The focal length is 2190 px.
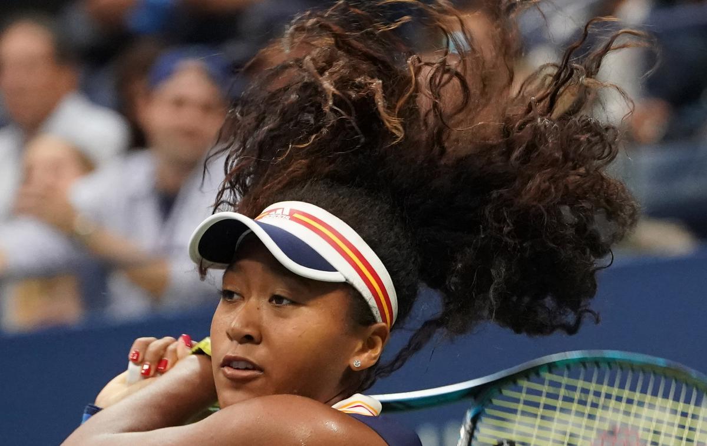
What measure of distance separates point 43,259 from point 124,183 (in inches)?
30.9

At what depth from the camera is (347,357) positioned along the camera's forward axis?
396 cm

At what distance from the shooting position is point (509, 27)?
4711 millimetres

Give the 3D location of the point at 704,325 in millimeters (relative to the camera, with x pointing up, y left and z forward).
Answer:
(-348, -1189, 7402)

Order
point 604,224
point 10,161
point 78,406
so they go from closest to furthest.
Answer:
1. point 604,224
2. point 78,406
3. point 10,161

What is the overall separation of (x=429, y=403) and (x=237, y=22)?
5.74 metres

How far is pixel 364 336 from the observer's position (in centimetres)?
400

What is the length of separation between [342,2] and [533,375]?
88 centimetres

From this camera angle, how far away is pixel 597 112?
4840mm

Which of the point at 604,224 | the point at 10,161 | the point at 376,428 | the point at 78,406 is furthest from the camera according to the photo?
the point at 10,161

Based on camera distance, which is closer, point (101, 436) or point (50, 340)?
point (101, 436)

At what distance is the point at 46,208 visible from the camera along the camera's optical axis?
26.8 ft

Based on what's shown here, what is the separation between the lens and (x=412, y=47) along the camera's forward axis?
469cm

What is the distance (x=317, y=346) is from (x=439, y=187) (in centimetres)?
60

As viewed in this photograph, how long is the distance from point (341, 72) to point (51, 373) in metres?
3.61

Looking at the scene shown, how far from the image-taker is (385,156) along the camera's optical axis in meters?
4.29

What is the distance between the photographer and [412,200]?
431 cm

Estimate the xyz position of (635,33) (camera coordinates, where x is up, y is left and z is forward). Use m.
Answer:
(0.38, -0.57, 4.44)

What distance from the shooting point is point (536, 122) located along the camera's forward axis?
4.31 metres

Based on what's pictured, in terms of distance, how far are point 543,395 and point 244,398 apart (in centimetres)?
78

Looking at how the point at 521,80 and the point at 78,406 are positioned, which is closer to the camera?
the point at 521,80

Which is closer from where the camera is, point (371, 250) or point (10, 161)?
point (371, 250)

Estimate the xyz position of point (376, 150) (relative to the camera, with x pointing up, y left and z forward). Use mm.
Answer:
(143, -46, 4309)
